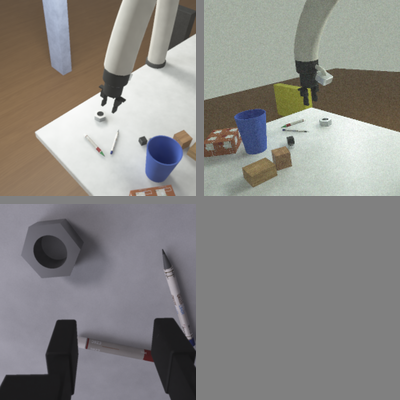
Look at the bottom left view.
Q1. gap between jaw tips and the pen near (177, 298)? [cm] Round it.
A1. About 10 centimeters.

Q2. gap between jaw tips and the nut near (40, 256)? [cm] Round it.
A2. About 10 centimeters.

